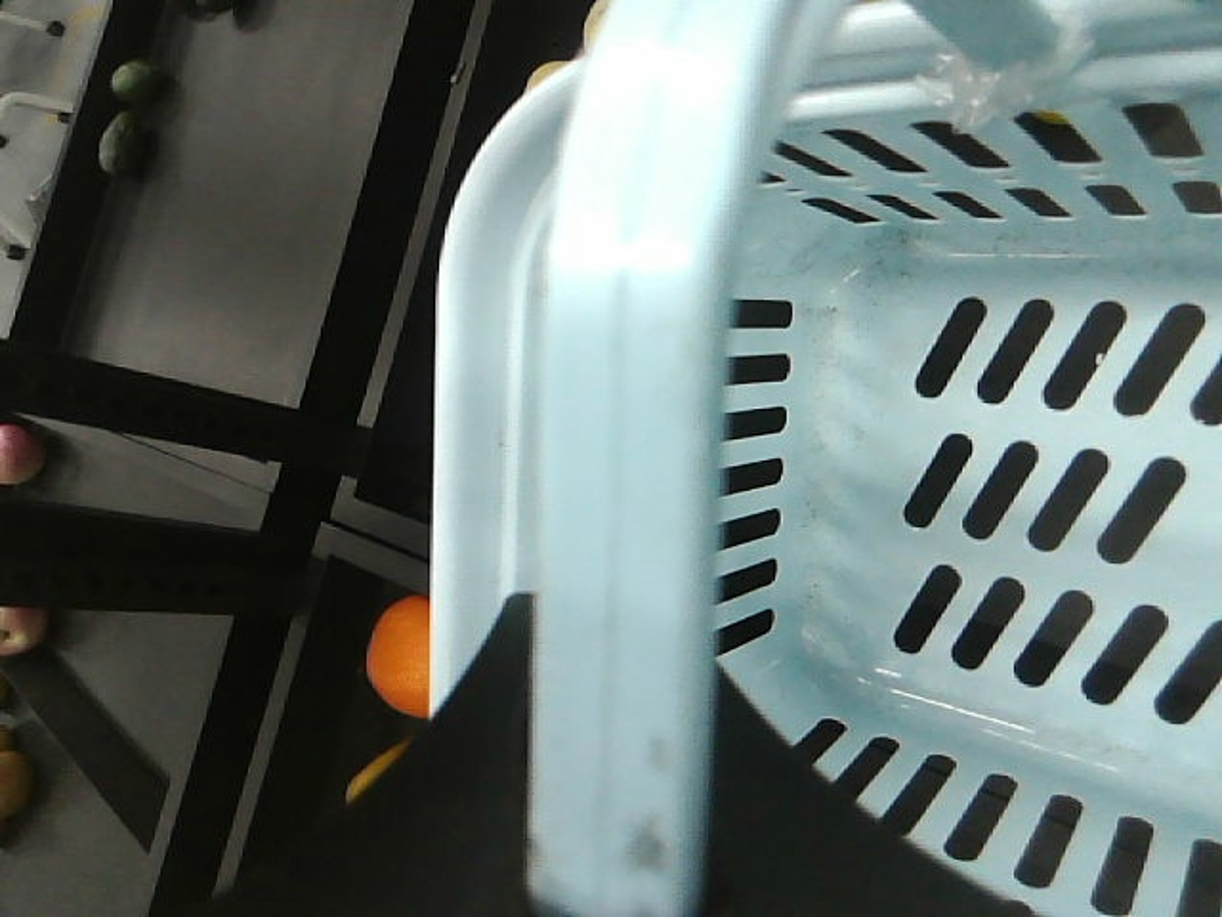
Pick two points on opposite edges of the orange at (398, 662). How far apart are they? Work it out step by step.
Actual size ≈ 7.9 cm
Edges: (398, 602), (398, 709)
Size in pixels = 709 − 602 = 107 px
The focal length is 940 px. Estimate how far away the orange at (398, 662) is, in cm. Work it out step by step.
Depth = focal length × actual size ÷ size in pixels = 940 × 7.9 ÷ 107 = 69.4 cm
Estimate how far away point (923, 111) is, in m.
0.170
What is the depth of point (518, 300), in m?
0.214
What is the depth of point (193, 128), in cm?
125.7
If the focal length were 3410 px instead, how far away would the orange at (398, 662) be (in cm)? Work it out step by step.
Depth = focal length × actual size ÷ size in pixels = 3410 × 7.9 ÷ 107 = 251.8 cm
